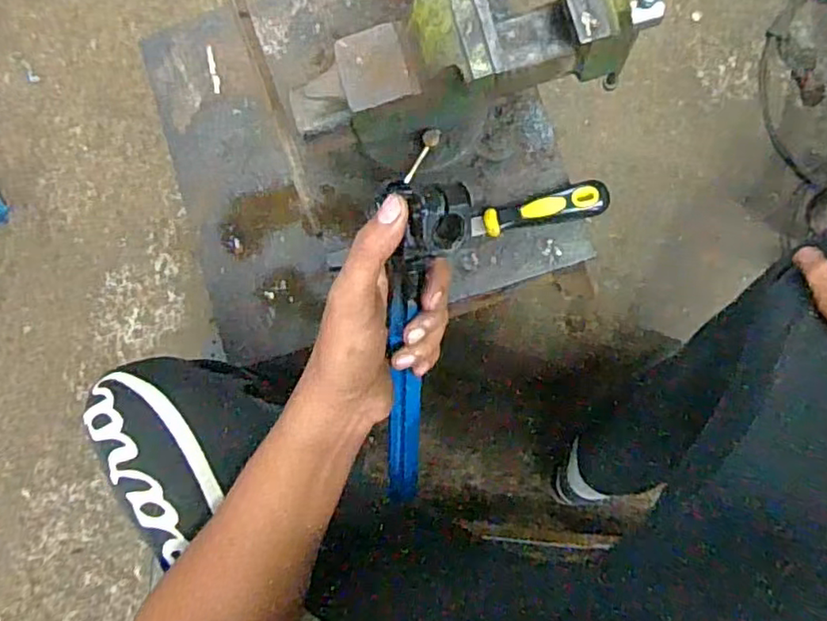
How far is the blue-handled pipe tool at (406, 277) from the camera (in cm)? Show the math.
Edges: (398, 180), (408, 500)
True size across the line of sight ≈ 20.3 cm
Size in pixels = √((408 - 398)² + (500 - 180)²) = 320 px
Focal length ≈ 630 px
Depth = focal length × true size / size in pixels = 630 × 20.3 / 320 = 40.0 cm
